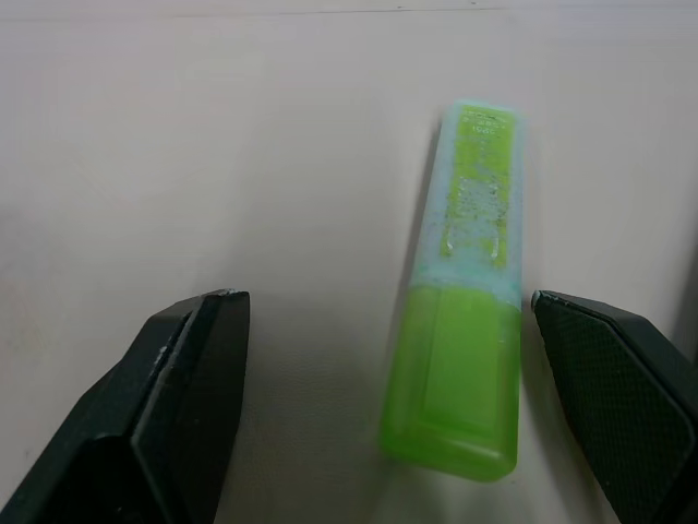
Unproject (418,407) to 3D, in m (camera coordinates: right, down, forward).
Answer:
(0.014, 0.027, 0.079)

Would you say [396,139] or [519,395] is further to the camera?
[396,139]

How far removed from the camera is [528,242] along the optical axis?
11.9 cm

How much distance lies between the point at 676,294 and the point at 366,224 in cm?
8.5

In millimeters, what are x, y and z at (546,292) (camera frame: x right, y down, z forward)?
(45, 7, 95)

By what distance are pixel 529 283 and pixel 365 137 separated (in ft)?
0.245

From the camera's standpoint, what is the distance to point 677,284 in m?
0.114

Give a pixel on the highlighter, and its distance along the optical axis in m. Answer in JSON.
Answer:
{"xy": [465, 295], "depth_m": 0.093}

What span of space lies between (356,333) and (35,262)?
0.088 metres

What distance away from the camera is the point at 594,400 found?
0.073 m

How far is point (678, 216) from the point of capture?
5.13 inches

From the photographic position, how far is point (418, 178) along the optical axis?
0.447 ft

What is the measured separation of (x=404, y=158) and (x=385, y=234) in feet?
0.114

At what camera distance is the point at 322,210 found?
0.420 ft

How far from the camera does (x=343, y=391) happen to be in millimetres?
95

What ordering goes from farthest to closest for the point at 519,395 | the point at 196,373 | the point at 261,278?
the point at 261,278, the point at 519,395, the point at 196,373

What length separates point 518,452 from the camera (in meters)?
0.088

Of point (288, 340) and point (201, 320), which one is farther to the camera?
point (288, 340)
